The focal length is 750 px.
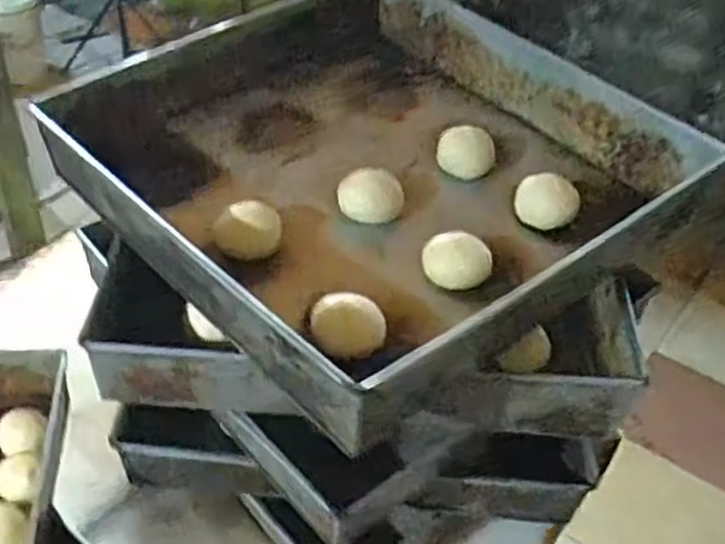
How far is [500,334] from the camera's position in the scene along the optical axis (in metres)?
0.519

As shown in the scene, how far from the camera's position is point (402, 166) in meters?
0.717

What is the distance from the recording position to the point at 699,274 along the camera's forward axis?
252.9cm

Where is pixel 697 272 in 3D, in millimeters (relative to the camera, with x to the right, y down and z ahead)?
(1093, 5, 2529)

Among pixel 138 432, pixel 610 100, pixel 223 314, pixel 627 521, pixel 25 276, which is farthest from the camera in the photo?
pixel 627 521

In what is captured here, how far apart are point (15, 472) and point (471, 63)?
0.590m

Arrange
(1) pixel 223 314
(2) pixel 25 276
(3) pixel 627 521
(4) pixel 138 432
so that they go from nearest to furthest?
(1) pixel 223 314, (4) pixel 138 432, (2) pixel 25 276, (3) pixel 627 521

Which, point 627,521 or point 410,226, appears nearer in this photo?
point 410,226

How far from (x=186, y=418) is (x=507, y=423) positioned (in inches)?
10.46

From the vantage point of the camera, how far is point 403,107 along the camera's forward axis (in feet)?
2.555

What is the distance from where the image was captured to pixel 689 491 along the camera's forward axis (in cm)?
193.5

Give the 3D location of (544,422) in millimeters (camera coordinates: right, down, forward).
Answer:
(135, 113, 560)

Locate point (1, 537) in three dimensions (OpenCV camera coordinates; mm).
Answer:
(-304, 223, 596)

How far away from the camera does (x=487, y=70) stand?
0.777m

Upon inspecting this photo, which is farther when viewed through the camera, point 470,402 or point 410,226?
point 410,226

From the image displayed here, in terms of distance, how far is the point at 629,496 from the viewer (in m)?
1.858

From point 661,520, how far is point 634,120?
4.807ft

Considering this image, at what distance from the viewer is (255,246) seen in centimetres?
58.4

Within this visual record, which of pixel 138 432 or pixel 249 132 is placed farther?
pixel 249 132

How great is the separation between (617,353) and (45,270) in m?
0.693

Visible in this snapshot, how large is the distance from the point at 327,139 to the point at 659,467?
1.585m

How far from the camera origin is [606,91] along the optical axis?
27.55 inches

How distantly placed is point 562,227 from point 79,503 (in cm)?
52.4
